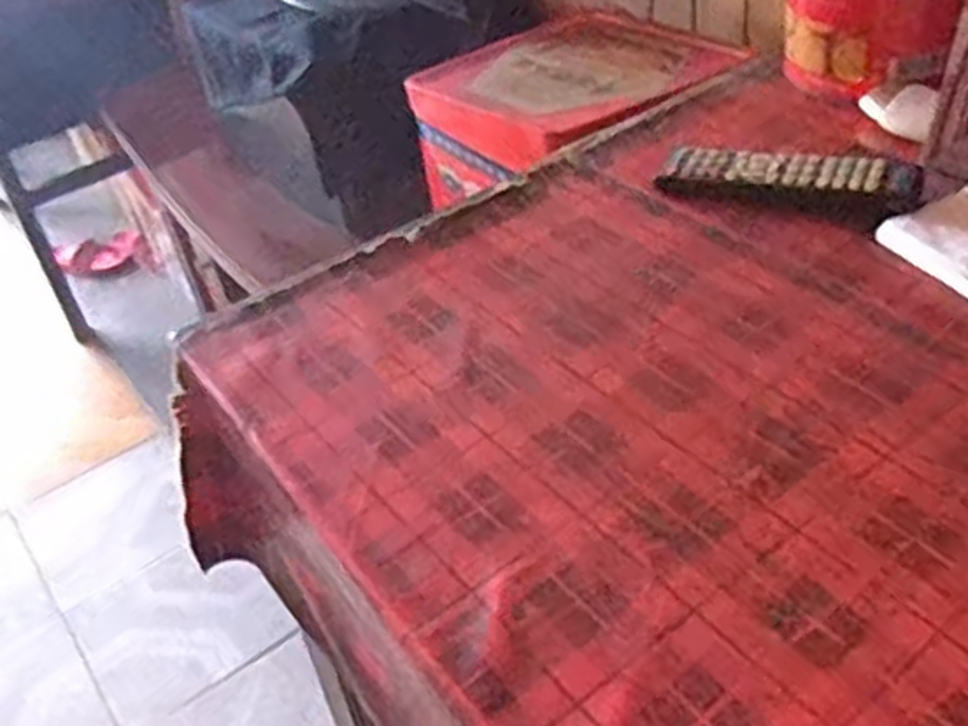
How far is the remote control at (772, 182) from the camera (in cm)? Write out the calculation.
Edges: (657, 173), (921, 184)
Actual span parallel to the image plane: about 18.9 cm
Span in pixels = sqrt((921 - 657)^2 + (184 - 173)^2) = 264 px
Focal length: about 1000 px
Depth = focal length * actual span / span in pixels = 1000 * 18.9 / 264 = 71.6 cm
